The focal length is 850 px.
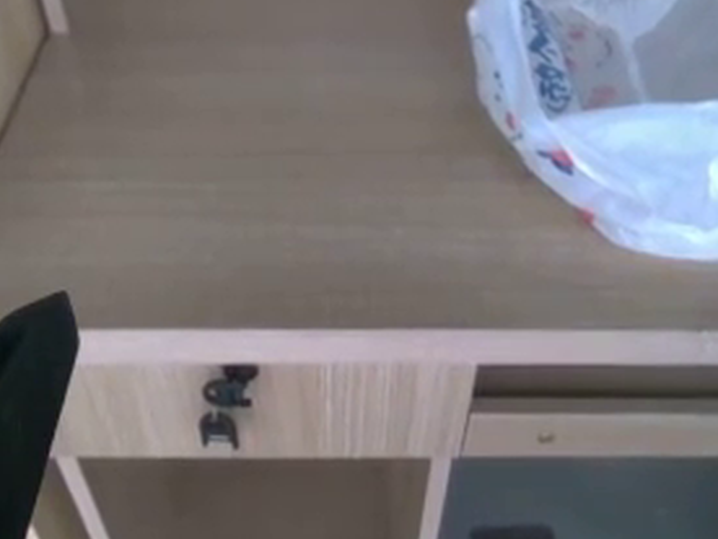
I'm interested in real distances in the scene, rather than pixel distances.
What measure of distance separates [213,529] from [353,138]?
0.589 m

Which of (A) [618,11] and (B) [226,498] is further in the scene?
(B) [226,498]

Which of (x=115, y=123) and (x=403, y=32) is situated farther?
(x=403, y=32)

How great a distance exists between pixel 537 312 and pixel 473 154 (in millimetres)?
147

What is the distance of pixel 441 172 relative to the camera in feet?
1.900

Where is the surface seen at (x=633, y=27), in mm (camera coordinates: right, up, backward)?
(217, 190, -704)

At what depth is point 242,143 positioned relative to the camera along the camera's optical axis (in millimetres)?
594

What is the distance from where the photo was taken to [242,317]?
47.7 cm

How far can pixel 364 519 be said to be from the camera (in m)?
1.015

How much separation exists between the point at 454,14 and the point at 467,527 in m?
0.699

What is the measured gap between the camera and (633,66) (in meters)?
0.677

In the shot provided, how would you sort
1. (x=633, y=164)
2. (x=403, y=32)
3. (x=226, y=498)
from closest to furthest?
1. (x=633, y=164)
2. (x=403, y=32)
3. (x=226, y=498)

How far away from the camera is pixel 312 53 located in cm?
67.6

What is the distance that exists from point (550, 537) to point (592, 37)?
699mm

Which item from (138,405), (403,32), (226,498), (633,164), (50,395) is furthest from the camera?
(226,498)

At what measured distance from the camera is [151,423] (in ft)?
1.776

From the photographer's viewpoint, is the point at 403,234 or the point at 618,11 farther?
the point at 618,11

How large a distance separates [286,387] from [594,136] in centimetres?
23.2

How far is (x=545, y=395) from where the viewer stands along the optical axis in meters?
0.567

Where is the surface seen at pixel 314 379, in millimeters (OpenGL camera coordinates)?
(-28, -70, -520)

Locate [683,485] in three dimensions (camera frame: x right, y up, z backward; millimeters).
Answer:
(459, -310, -1196)

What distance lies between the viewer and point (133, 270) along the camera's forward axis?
501mm

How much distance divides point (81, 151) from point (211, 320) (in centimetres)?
18.6
